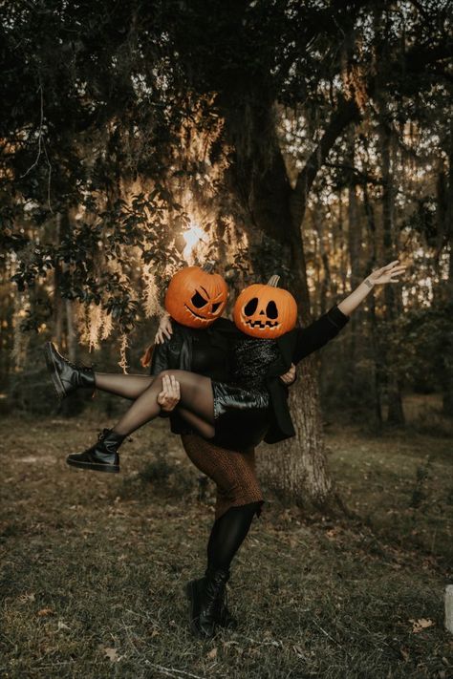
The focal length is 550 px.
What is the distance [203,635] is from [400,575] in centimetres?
266

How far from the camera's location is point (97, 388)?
360 cm

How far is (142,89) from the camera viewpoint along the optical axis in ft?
16.6

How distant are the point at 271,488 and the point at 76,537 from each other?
247 cm

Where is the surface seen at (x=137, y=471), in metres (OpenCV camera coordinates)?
(-1.59, 2.34, 9.77)

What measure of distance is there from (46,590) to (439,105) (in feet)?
21.9

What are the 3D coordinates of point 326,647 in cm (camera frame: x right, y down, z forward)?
(62, 193, 344)

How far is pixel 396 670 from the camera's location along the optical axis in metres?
3.25

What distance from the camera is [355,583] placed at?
4.84m

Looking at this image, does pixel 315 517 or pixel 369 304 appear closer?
pixel 315 517

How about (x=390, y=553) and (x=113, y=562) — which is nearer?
(x=113, y=562)

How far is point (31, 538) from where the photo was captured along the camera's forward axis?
557 cm

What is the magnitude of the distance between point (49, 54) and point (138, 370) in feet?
41.1

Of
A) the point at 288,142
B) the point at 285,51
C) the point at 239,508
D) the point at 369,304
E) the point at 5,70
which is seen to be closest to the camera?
the point at 239,508

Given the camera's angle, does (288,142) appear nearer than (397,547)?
No

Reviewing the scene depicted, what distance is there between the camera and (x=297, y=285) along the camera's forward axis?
23.1ft

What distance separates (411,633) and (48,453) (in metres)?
8.92

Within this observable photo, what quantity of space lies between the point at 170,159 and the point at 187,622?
4012 millimetres

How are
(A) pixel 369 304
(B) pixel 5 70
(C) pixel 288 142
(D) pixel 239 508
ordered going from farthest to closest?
(A) pixel 369 304, (C) pixel 288 142, (B) pixel 5 70, (D) pixel 239 508

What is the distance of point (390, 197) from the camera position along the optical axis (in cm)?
782

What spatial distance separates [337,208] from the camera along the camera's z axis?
25.4 meters

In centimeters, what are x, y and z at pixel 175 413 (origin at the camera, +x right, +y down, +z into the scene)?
(-33, 47, 355)

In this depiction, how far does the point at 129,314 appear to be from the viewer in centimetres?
469
